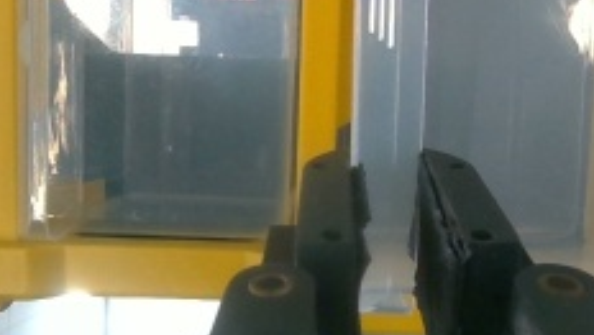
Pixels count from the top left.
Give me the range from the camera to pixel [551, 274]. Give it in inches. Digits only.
2.8
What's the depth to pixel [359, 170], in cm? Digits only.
9.3
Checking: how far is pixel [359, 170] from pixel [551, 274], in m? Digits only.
0.034
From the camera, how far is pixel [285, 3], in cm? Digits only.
18.0
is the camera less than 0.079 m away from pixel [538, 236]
no
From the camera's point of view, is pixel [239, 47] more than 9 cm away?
yes
